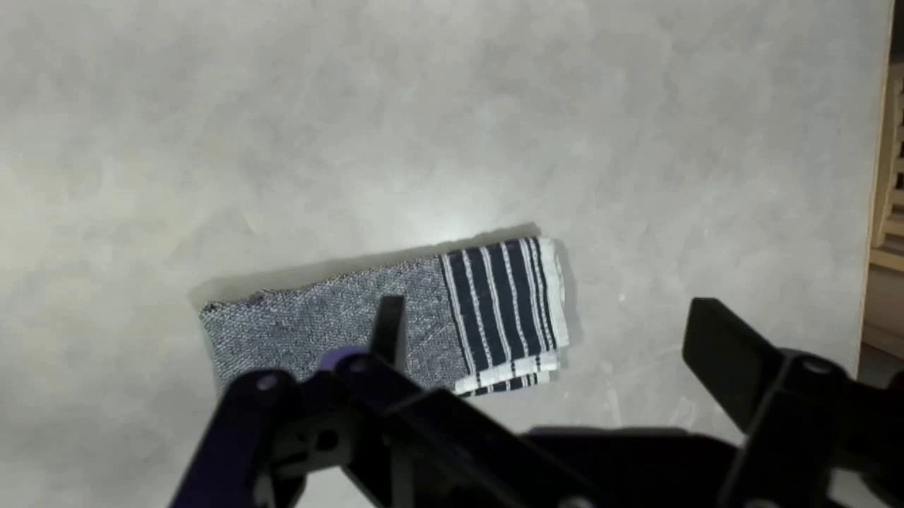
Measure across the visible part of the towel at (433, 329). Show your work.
Real span ~ 32.6 cm
Endpoints: (215, 371), (562, 305)
Span in pixels = sqrt((562 - 215)**2 + (371 - 305)**2) = 353 px
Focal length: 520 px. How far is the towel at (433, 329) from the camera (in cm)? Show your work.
Depth = focal length * real span / span in pixels = 520 * 32.6 / 353 = 48.0 cm
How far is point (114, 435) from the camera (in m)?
0.47
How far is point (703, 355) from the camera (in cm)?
15.1
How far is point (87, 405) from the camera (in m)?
0.46
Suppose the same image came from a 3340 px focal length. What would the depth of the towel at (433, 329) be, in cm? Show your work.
Depth = focal length * real span / span in pixels = 3340 * 32.6 / 353 = 308.5 cm
